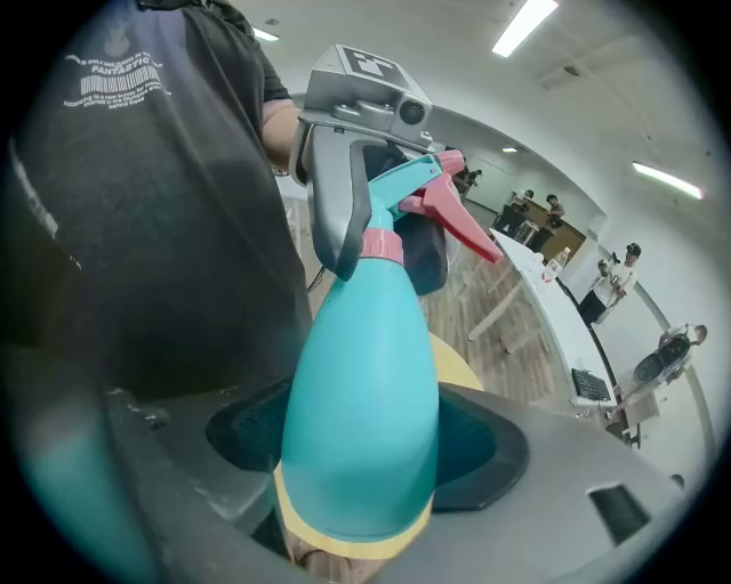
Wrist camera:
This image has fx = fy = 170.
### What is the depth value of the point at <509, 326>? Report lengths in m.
Approximately 1.86 m

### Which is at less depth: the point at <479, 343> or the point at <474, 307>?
The point at <479, 343>

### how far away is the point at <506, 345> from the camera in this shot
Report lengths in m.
Approximately 1.62 m

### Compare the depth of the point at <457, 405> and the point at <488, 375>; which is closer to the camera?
The point at <457, 405>

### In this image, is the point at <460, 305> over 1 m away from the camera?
Yes

